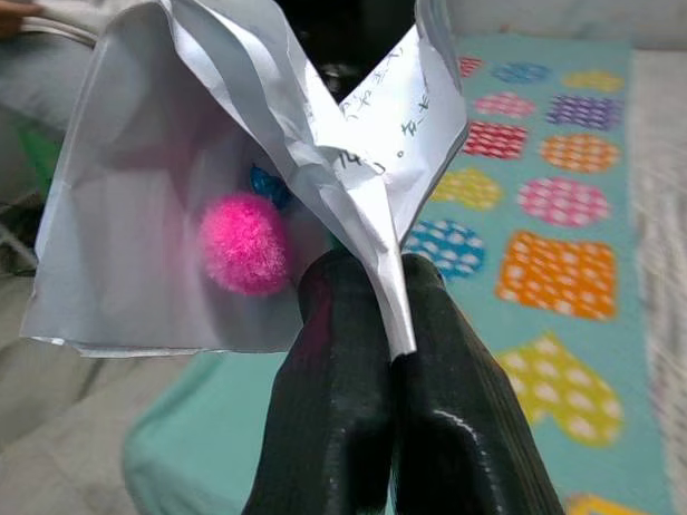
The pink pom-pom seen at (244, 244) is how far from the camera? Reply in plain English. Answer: The estimated depth of the pink pom-pom seen at (244, 244) from the camera is 0.096 m.
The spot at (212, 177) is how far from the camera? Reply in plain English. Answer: The estimated depth of the spot at (212, 177) from the camera is 0.102 m.
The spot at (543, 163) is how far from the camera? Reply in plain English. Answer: The estimated depth of the spot at (543, 163) from the camera is 0.762 m.
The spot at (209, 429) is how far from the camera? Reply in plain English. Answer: The estimated depth of the spot at (209, 429) from the camera is 0.436 m.
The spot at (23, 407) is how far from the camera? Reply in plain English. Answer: The estimated depth of the spot at (23, 407) from the camera is 0.899 m.
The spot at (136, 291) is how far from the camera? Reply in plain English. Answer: The estimated depth of the spot at (136, 291) from the camera is 0.091 m.
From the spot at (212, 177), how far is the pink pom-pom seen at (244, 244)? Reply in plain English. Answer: Going straight from the spot at (212, 177) to the pink pom-pom seen at (244, 244) covers 0.018 m.
